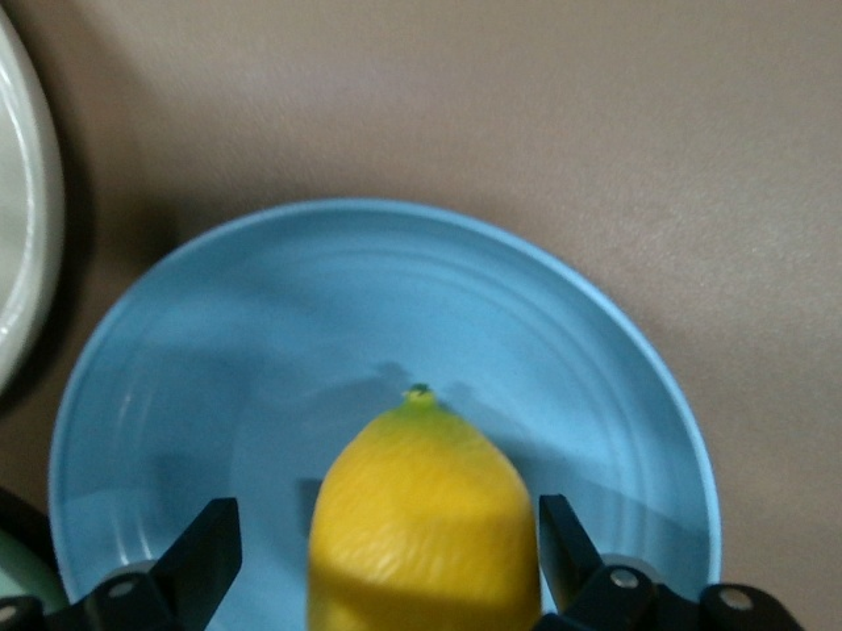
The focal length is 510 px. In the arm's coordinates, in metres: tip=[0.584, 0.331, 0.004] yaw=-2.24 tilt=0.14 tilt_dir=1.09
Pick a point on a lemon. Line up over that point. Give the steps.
Lemon: pixel (422, 531)
Where the gripper would land: (390, 502)
Gap right in the image ≈ 0.016 m
Gap up in the image ≈ 0.015 m, ignoring height (the point only appears below the landing spot because of the viewpoint)
Image right, in the arm's axes = (cos(yaw), sin(yaw)) = (cos(-2.24), sin(-2.24)) = (-0.620, -0.784)
Image up, in the arm's axes = (-sin(yaw), cos(yaw)) = (0.784, -0.620)
Move = gap right × image right + gap up × image up = 0.016 × (-0.620, -0.784) + 0.015 × (0.784, -0.620) = (0.002, -0.022) m
Goal = tip + move = (0.584, 0.331) + (0.002, -0.022) = (0.586, 0.309) m
Distance to move = √(0.002² + (-0.022)²) = 0.022 m
Lined up before the move (within 0.02 m)? 0.022 ≥ 0.02, so no
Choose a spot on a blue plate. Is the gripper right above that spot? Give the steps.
Blue plate: pixel (226, 380)
Where the gripper would land: (390, 502)
Gap right in the image ≈ -0.057 m
Gap up in the image ≈ 0.038 m
Image right, in the arm's axes = (cos(yaw), sin(yaw)) = (cos(-2.24), sin(-2.24)) = (-0.620, -0.784)
Image up, in the arm's axes = (-sin(yaw), cos(yaw)) = (0.784, -0.620)
Move = gap right × image right + gap up × image up = -0.057 × (-0.620, -0.784) + 0.038 × (0.784, -0.620) = (0.065, 0.021) m
Goal = tip + move = (0.584, 0.331) + (0.065, 0.021) = (0.649, 0.352) m
Distance to move = √(0.065² + 0.021²) = 0.068 m
Lined up (within 0.02 m)? 0.068 ≥ 0.02, so no
